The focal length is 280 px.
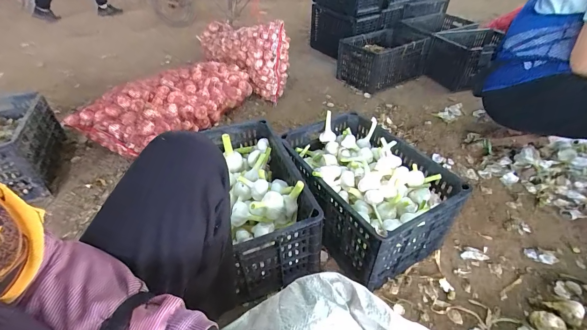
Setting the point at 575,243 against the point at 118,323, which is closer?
the point at 118,323

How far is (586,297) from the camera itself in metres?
0.698

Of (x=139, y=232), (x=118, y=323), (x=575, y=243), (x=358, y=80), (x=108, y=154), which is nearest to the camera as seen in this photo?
(x=118, y=323)

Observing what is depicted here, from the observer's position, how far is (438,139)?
1.254 meters

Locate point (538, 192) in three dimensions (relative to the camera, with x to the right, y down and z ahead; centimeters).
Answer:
(86.6, 9.8, 100.6)

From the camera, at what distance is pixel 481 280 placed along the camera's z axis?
0.741m

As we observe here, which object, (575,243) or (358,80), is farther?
(358,80)

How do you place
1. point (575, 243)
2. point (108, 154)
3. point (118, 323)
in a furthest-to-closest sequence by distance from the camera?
point (108, 154), point (575, 243), point (118, 323)

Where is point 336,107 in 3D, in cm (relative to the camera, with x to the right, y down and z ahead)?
(22.5, -30.4, 149.5)

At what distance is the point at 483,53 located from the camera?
1.231 m

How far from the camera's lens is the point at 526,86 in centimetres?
102.9

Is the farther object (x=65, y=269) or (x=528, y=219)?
(x=528, y=219)

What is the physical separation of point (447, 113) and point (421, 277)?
40.62 inches

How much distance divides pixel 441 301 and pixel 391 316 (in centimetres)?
46.8

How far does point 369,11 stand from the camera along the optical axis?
216.5 centimetres

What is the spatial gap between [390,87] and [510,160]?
0.768m

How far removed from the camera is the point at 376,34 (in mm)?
2319

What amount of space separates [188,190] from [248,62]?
1.118 meters

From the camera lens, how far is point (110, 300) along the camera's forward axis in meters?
0.274

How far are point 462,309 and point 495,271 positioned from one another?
16.6 cm

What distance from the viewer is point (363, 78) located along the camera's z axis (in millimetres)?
1685

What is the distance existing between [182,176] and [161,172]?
24 millimetres

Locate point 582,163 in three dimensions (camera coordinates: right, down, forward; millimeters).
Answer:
(1041, -4, 1023)
